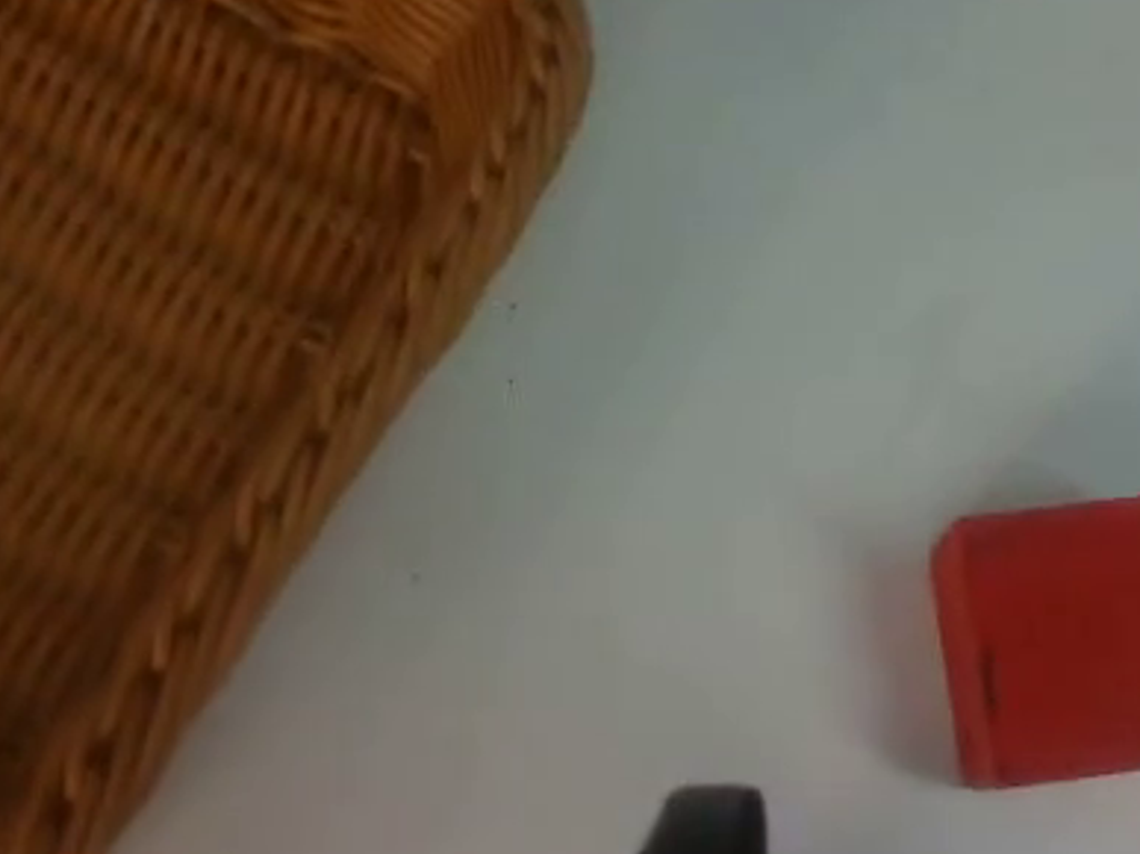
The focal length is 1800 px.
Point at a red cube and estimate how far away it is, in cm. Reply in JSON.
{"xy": [1091, 616], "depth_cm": 32.5}
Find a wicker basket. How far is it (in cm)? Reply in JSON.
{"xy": [228, 63], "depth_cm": 37.5}
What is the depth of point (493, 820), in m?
0.357
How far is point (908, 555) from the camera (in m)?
0.373
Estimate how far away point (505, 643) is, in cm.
36.4
